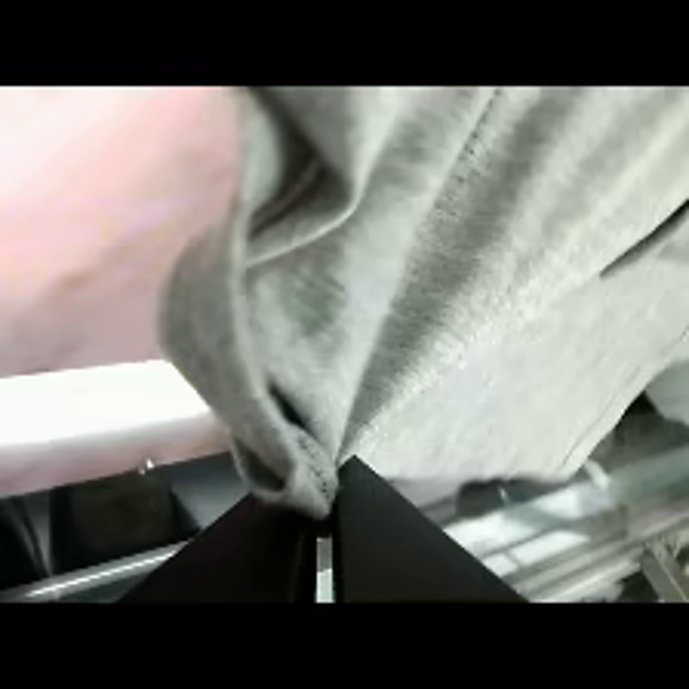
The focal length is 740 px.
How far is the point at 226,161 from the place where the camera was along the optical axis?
0.629 feet

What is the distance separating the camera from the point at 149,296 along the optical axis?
0.683 ft

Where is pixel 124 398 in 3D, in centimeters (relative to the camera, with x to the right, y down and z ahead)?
(-6.1, 1.3, 22.9)

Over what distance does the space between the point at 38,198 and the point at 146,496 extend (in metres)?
0.128

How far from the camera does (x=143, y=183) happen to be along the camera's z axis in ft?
0.602

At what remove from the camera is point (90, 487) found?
0.250 m

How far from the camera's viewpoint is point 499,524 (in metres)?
0.410

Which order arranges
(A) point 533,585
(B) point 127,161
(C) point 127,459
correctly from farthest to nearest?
(A) point 533,585
(C) point 127,459
(B) point 127,161

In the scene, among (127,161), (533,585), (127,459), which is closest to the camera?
(127,161)

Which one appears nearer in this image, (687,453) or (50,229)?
(50,229)

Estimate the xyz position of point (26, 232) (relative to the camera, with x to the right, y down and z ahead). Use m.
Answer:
(-0.071, -0.030, 0.178)

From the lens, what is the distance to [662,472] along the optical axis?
1.669ft

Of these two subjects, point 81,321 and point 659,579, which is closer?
point 81,321

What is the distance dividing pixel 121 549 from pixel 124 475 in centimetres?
4.2

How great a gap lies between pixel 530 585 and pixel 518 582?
0.012m

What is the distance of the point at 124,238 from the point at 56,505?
4.20 inches

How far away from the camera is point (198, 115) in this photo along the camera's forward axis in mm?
179

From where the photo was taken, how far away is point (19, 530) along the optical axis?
24.9 cm

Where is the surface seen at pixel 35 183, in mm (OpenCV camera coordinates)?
(-66, -40, 171)

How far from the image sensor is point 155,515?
0.275 metres

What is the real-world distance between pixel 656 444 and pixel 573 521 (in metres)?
0.073

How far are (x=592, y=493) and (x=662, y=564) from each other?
0.447 feet

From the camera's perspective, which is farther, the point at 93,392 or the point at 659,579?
the point at 659,579
